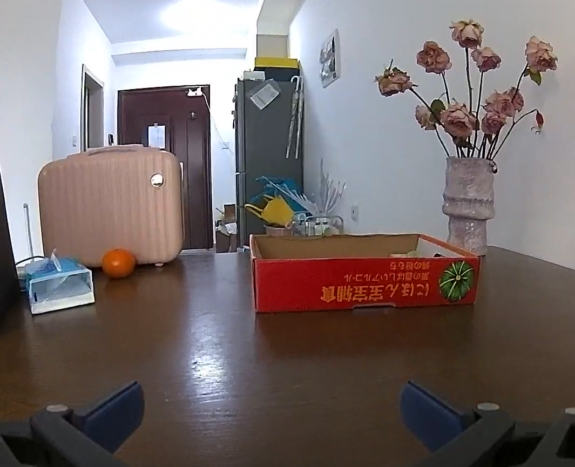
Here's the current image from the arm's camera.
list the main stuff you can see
table, red box, vase of flowers, orange fruit, tissue pack, pinkish case, fridge, door
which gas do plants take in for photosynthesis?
carbon dioxide
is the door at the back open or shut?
The dark door at the back is shut.
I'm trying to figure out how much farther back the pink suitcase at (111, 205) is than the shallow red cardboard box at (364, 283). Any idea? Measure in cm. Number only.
22.6
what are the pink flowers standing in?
They're in a rough, pale stone-like vase.
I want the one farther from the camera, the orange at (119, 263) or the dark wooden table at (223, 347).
orange
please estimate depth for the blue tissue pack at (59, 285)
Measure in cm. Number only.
52.1
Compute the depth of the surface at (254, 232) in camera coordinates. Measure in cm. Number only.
349.3
